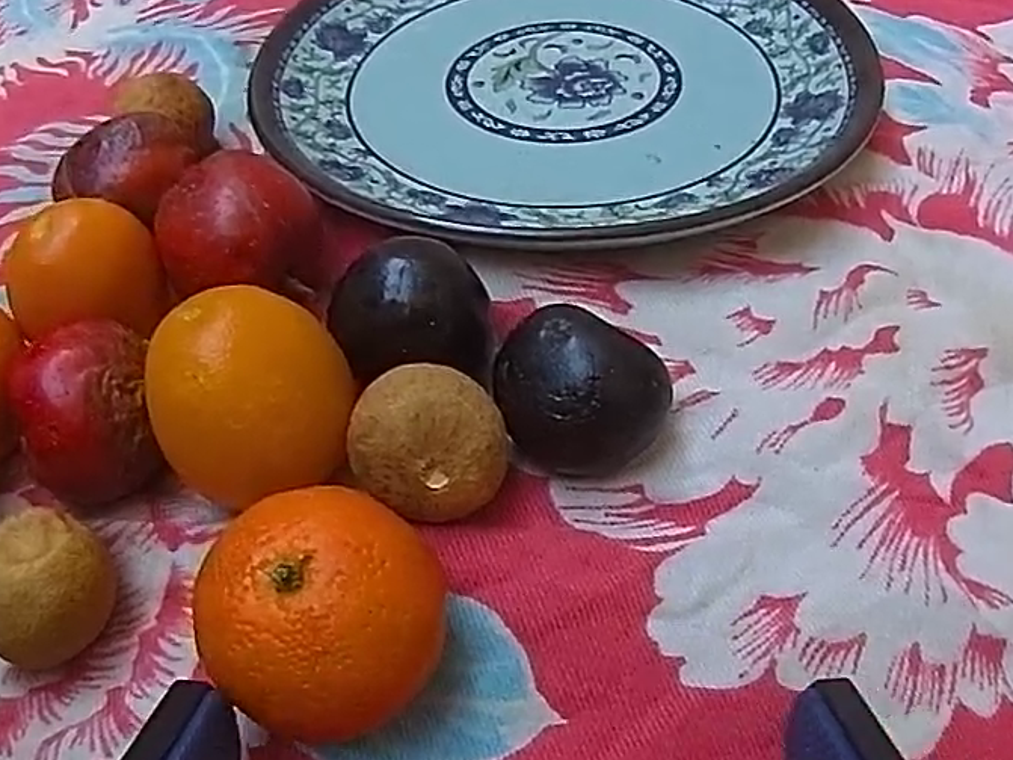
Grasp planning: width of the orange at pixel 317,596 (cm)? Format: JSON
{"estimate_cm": 3.3}

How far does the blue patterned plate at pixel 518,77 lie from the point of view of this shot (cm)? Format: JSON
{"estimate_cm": 21.4}

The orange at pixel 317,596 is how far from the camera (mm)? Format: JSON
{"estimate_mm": 114}

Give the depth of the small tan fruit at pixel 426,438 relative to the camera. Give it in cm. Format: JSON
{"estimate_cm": 13.3}

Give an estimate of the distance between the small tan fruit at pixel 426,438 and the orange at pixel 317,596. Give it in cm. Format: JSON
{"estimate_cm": 3.0}

